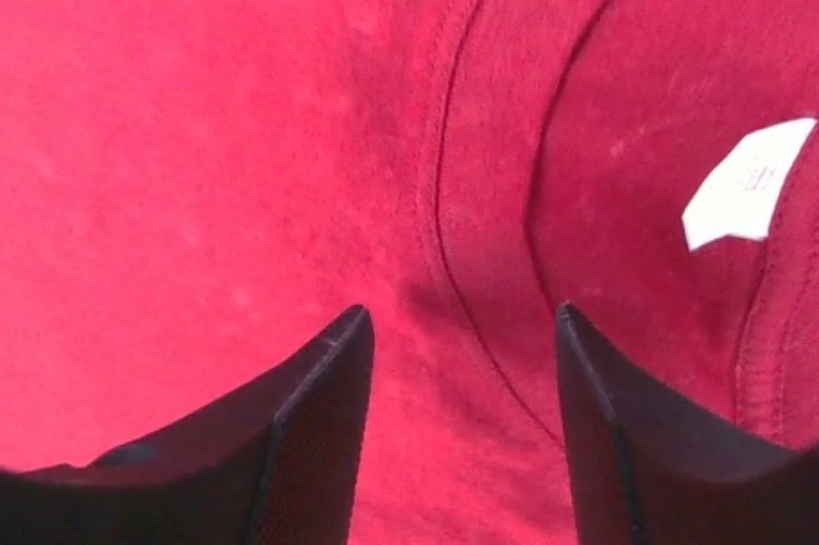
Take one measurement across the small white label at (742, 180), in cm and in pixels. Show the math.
Actual span ~ 1.4 cm
Edge pixels: (714, 168), (778, 196)
Apparent span = sqrt((778 - 714)**2 + (196 - 168)**2) = 70 px
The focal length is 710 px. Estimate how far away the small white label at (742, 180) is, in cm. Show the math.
Distance from the camera = focal length * actual span / apparent span = 710 * 1.4 / 70 = 14.2 cm
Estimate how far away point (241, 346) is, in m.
0.185
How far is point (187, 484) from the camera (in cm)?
6.1
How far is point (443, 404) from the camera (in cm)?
17.7
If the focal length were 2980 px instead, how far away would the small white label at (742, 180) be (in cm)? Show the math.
Distance from the camera = focal length * actual span / apparent span = 2980 * 1.4 / 70 = 59.6 cm
